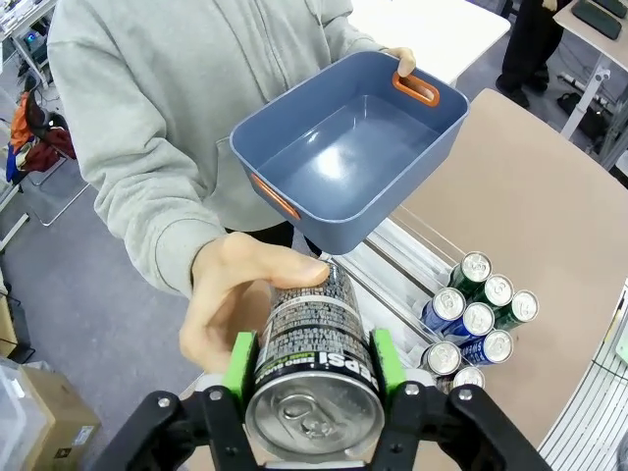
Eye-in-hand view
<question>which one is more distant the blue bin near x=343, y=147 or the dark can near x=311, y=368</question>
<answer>The blue bin.</answer>
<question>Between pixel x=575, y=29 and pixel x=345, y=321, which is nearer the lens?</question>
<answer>Pixel x=345, y=321.</answer>
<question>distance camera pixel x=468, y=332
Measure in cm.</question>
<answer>48.9 cm.</answer>
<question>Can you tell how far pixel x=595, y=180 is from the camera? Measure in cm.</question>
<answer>71.5 cm.</answer>
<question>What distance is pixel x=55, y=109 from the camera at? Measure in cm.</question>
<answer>249.8 cm.</answer>
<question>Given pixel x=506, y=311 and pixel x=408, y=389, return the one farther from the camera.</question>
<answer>Pixel x=506, y=311.</answer>
